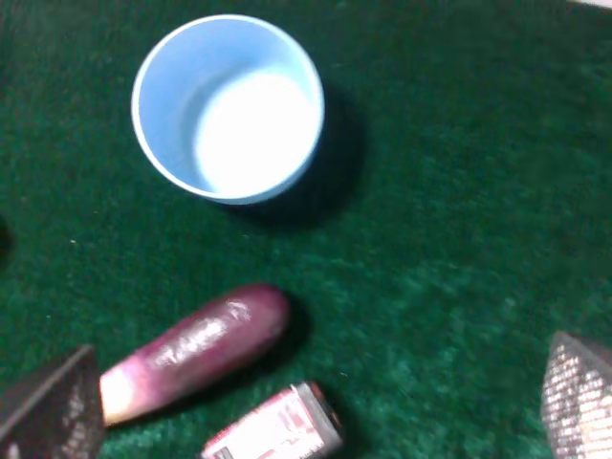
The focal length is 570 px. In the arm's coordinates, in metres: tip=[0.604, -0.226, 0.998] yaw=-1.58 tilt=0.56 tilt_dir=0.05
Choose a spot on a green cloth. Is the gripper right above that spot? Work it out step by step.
Green cloth: pixel (447, 241)
Going straight down, the gripper lands at: (327, 346)
Error right in the picture: about 0.081 m
Error up in the picture: about 0.069 m
Picture right, in the arm's axes = (cos(yaw), sin(yaw)) = (cos(-1.58), sin(-1.58)) = (-0.009, -1.000)
Picture up, in the arm's axes = (-sin(yaw), cos(yaw)) = (1.000, -0.009)
Move = error right * picture right + error up * picture up = 0.081 * (-0.009, -1.000) + 0.069 * (1.000, -0.009) = (0.068, -0.082) m
Target = tip + move = (0.604, -0.226) + (0.068, -0.082) = (0.672, -0.308) m
Length of the move = sqrt(0.068^2 + (-0.082)^2) = 0.107 m
Lined up (within 0.02 m)? 0.107 >= 0.02, so no
